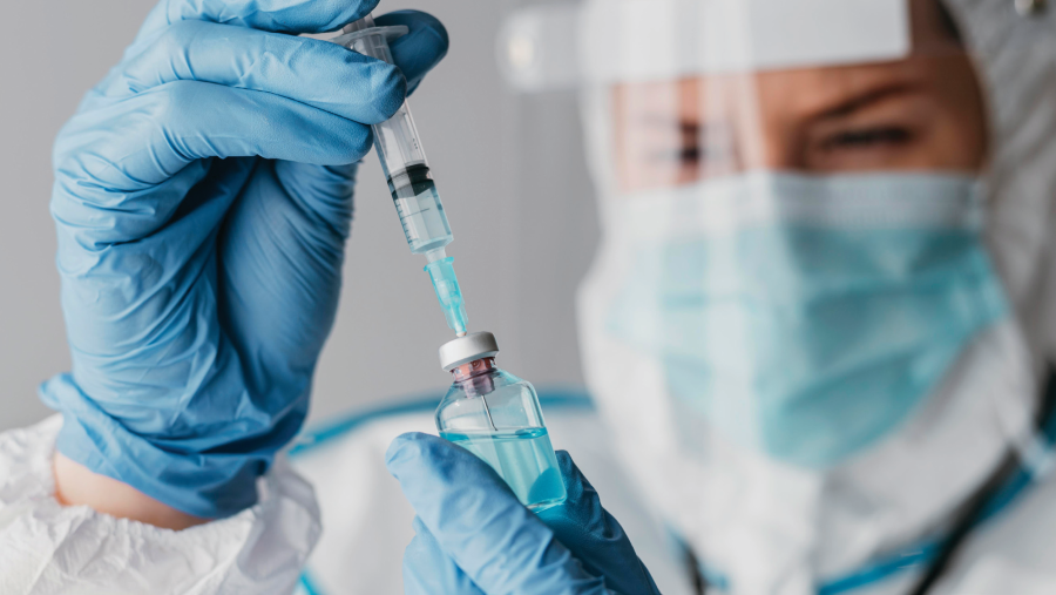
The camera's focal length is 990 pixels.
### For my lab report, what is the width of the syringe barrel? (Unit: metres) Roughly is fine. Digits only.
0.01

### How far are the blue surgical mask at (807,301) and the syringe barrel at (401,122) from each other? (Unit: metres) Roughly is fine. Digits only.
0.22

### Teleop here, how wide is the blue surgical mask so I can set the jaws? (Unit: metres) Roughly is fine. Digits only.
0.16

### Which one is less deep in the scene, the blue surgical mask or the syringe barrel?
syringe barrel

